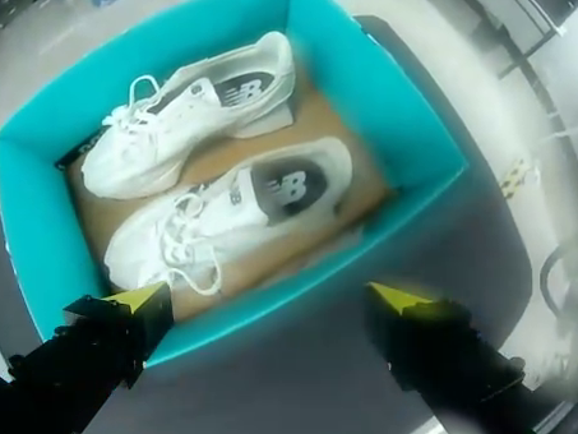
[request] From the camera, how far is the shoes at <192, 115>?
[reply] That's 24.5 cm.
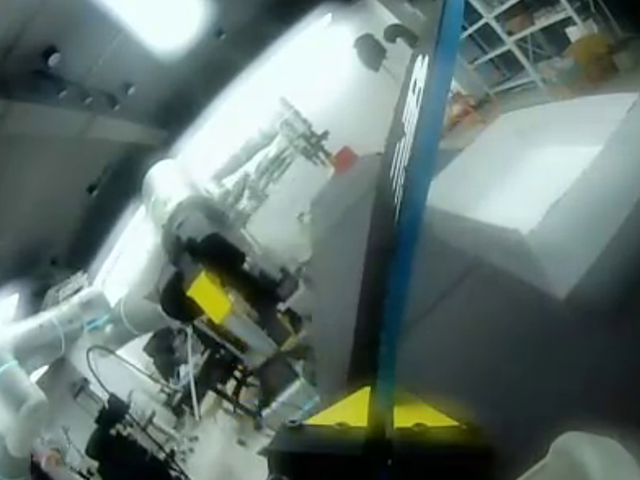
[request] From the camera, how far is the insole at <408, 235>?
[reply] That's 9.3 cm.
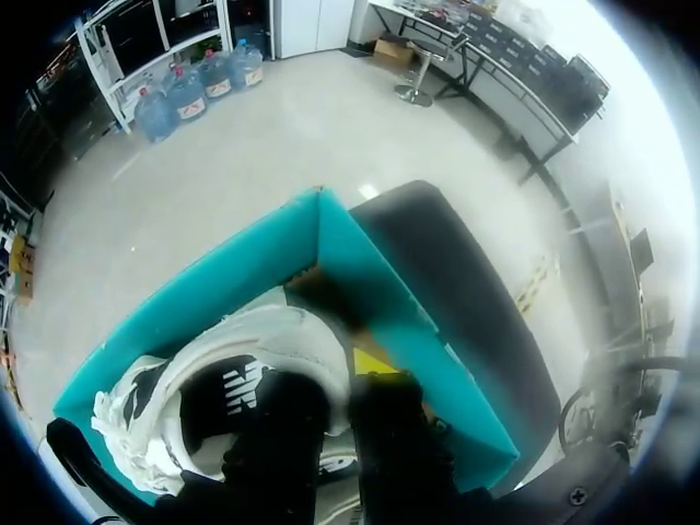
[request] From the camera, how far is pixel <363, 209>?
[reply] That's 32.1 cm.
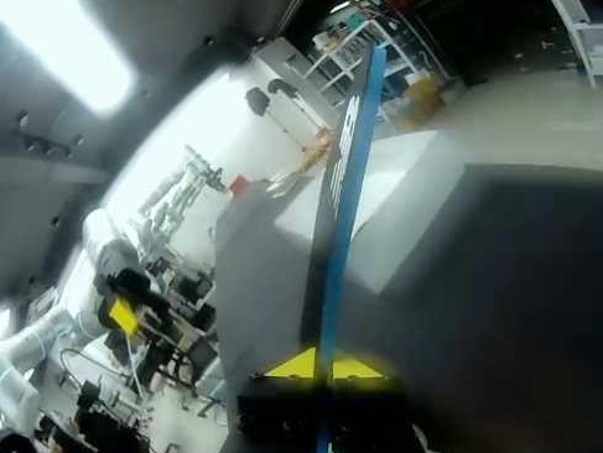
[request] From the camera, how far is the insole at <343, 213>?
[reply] That's 9.6 cm.
